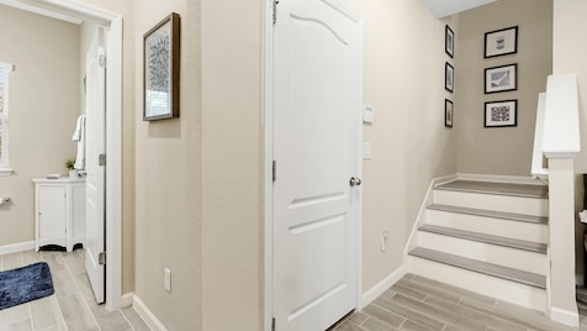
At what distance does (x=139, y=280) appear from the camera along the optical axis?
2.05 metres

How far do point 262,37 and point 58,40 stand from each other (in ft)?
11.7

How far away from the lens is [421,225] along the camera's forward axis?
312cm

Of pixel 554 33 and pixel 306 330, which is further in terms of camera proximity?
pixel 554 33

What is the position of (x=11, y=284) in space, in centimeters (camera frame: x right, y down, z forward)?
(-242, 101, 242)

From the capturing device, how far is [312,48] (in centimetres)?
169

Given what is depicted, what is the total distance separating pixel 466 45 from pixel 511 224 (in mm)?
2625

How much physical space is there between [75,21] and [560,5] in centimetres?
524

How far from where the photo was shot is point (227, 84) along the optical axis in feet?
4.20

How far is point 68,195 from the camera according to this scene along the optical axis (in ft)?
10.8

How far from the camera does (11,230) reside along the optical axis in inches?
123

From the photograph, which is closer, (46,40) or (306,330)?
(306,330)

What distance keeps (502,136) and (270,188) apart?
381 centimetres

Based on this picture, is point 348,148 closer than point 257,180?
No

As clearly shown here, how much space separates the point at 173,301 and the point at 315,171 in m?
1.12

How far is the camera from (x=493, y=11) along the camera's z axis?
12.6ft

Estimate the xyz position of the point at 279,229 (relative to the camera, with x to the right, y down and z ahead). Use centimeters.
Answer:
(-8, 33, 155)

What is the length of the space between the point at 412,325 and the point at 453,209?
1.49 meters

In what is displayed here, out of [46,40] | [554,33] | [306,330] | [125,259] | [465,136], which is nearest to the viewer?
[306,330]

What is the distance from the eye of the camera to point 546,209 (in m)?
2.75

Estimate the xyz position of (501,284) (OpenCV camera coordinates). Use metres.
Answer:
(1.64, 0.94, 2.41)

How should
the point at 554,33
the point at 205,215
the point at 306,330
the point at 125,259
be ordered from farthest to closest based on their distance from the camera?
the point at 554,33 > the point at 125,259 > the point at 306,330 > the point at 205,215

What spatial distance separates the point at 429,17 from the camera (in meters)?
3.21
